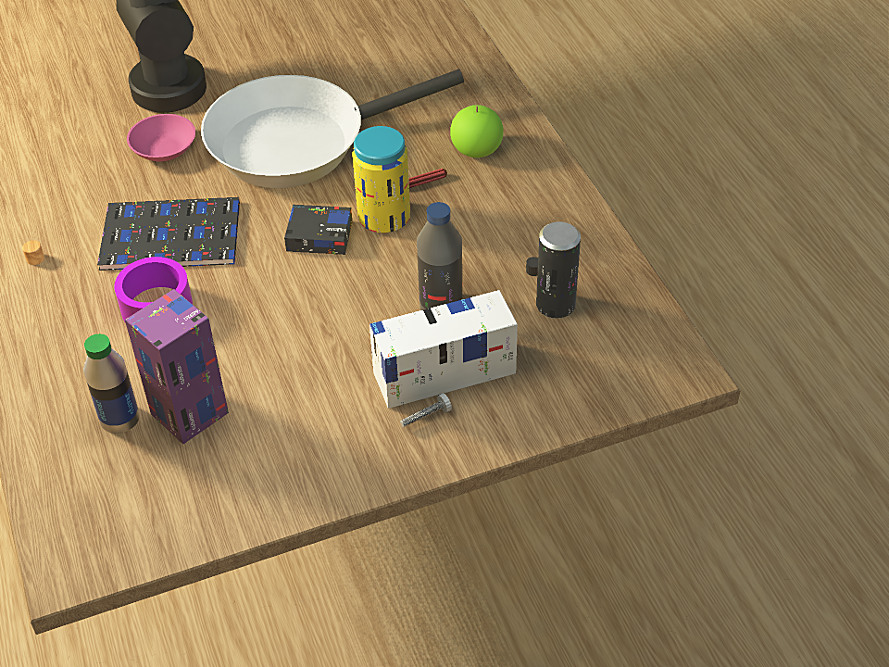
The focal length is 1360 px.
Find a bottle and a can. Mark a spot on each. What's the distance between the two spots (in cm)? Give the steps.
Bottle: pixel (439, 259), depth ~ 174.3 cm
Can: pixel (557, 270), depth ~ 175.3 cm
Gap across the image ~ 15.3 cm
Depth gap = 175.3 - 174.3 = 1.0 cm
Distance = sqrt(gap across the image**2 + depth gap**2) = sqrt(15.3**2 + 1.0**2) = 15.3 cm
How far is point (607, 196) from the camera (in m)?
3.10
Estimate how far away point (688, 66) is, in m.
3.43
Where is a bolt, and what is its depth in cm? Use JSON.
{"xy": [419, 415], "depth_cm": 169.7}
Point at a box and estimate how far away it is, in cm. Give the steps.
Location: (444, 348)
Opposite edges: (373, 367), (517, 328)
Apparent size = sqrt((517 - 373)**2 + (367 - 328)**2) = 149 px
Actual size ~ 18.8 cm
Depth = focal length * actual size / apparent size = 1360 * 18.8 / 149 = 171.6 cm
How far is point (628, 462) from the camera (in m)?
2.59
